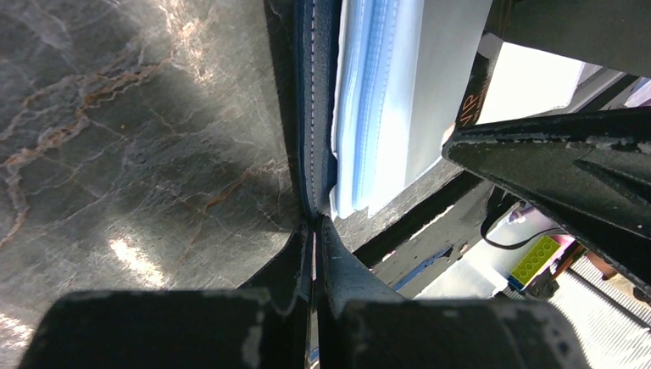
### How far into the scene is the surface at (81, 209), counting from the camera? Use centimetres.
8.6 cm

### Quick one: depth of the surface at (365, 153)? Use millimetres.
118 mm

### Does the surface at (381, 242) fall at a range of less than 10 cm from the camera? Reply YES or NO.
NO

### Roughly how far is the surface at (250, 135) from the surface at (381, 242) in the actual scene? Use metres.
0.147 m

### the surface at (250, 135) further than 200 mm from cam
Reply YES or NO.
NO

